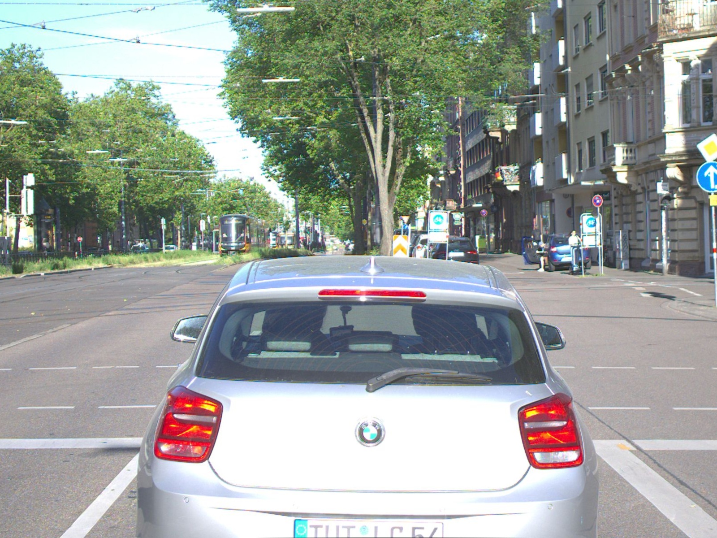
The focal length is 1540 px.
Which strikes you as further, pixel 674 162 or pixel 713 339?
pixel 674 162

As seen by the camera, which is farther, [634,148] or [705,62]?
[634,148]

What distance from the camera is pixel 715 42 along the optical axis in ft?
161

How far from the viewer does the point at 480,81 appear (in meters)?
65.2

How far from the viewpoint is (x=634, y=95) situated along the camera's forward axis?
61.0 meters

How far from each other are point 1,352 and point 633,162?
41.6 meters

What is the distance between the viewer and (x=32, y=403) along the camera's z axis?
13660mm

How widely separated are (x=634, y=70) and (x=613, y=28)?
7.47m

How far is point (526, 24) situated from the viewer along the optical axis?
6913 cm

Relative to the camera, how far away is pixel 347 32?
62001 millimetres

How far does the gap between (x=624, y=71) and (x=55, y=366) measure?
49.1m

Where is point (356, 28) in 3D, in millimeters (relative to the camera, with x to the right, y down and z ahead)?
(-106, -9515, 61070)

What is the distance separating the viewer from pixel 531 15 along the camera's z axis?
236ft

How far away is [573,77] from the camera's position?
7846 cm

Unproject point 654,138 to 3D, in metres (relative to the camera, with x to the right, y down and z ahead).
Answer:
(11.08, -4.84, 57.25)

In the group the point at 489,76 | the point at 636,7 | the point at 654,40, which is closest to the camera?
the point at 654,40

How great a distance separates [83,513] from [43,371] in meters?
8.63

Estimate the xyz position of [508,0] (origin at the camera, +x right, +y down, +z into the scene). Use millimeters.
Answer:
(6263, -11125, 63860)

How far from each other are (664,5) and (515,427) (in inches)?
2000

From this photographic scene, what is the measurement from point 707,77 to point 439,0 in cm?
1714

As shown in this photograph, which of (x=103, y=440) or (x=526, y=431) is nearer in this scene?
(x=526, y=431)

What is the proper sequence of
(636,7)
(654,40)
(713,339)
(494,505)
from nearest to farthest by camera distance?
(494,505)
(713,339)
(654,40)
(636,7)

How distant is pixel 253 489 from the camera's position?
534cm
